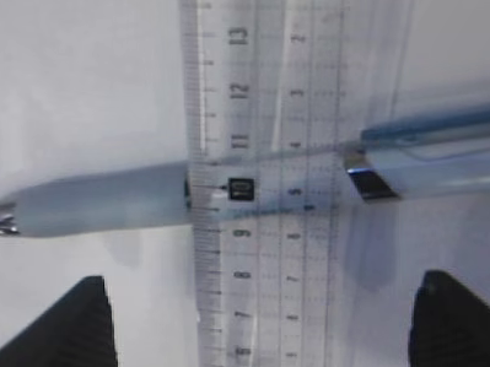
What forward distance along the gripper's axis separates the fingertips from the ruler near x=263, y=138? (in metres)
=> 0.012 metres.
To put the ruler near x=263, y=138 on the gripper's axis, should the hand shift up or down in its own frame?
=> Up.
